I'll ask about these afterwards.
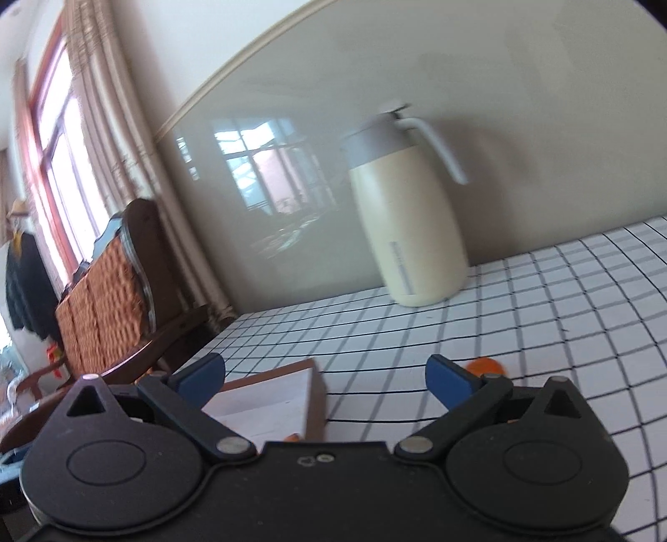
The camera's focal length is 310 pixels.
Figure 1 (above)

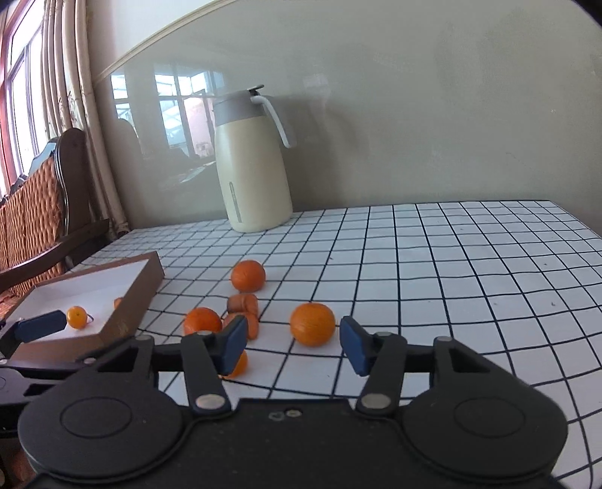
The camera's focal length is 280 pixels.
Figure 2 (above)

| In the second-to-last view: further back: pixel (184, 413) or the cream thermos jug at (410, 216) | the cream thermos jug at (410, 216) |
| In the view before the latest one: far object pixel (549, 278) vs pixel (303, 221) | pixel (303, 221) |
